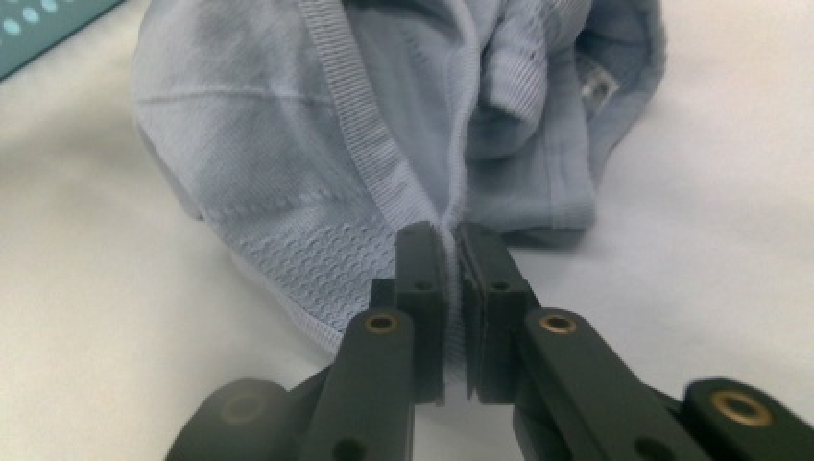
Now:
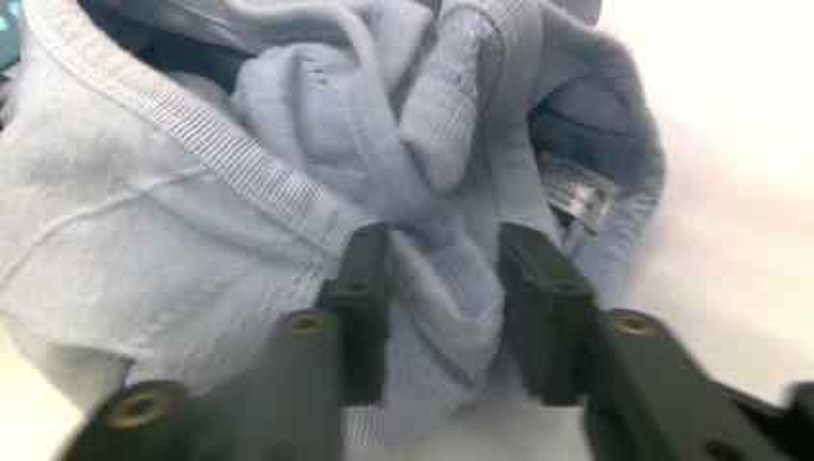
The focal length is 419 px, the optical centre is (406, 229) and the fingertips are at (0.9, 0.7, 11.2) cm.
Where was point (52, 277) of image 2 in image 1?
[182, 130]
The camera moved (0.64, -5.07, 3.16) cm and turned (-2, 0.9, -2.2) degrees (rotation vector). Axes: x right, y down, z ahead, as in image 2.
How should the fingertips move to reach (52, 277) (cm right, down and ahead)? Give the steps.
In image 1: (182, 130)
Lens distortion: small
With the camera's turn undone = (182, 130) rotated by (2, -0.9, 2.2) degrees = (176, 105)
Disparity in y = 105 − 277 = -172 px
Pixels from centre = 105 − 229 = -124 px
Depth = (focal length × move down − pixels from centre × move ahead) ÷ disparity = (419 × (-5.07) − (-124) × 3.16) ÷ (-172) = (-2124.33 − (-391.84)) ÷ (-172) = -1732.49 ÷ (-172) = 10.1 cm
Right of the camera = (x − centre x) × depth ÷ focal length = (52 − 406) × 10.1 ÷ 419 = -8.5 cm
Down from the camera = (y − centre y) × depth ÷ focal length = (277 − 229) × 10.1 ÷ 419 = 1.2 cm
Offset = (right, down, depth) − fingertips = (-8.5, 1.2, 10.1) − (0.9, 0.7, 11.2) = (-9.4, 0.5, -1.1) cm
Between the fingers? no
